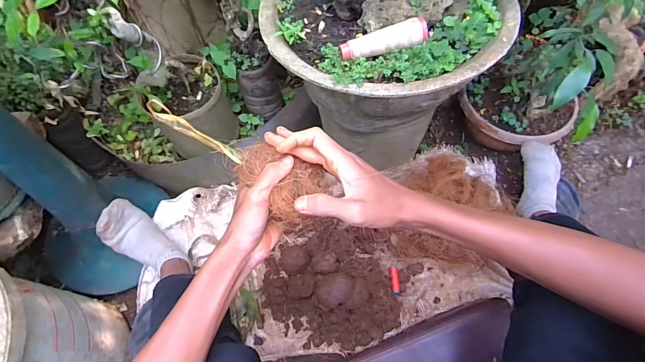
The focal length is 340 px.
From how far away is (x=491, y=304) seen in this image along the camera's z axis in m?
0.609

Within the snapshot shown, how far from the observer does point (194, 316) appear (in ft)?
1.084

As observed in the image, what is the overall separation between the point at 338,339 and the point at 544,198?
0.514m

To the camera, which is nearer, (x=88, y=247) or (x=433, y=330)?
(x=433, y=330)

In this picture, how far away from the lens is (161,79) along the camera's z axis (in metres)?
0.571

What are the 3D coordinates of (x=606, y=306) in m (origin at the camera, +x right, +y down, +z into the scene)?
(0.234, 0.103, 0.280)

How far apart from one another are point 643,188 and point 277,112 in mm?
916

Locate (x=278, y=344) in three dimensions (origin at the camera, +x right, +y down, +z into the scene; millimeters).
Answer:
(-90, 335, 694)

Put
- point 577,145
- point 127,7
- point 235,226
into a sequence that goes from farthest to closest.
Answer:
point 577,145 > point 127,7 > point 235,226

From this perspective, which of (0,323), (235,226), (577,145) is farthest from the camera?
(577,145)

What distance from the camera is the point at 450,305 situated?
0.686 meters

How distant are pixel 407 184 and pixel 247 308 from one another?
0.439 meters

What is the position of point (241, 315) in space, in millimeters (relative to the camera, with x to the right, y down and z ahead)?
(-170, 283, 710)

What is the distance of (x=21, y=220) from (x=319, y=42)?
560 millimetres

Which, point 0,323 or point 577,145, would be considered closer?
point 0,323

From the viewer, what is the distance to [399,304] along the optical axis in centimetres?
72.3

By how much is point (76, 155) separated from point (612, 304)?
1.025 m

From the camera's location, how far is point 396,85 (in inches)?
17.37

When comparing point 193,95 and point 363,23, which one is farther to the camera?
point 193,95

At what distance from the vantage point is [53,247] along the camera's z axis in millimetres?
728

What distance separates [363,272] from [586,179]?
0.610 metres

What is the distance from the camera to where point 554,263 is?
0.292 metres

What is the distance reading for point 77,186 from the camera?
0.571 metres
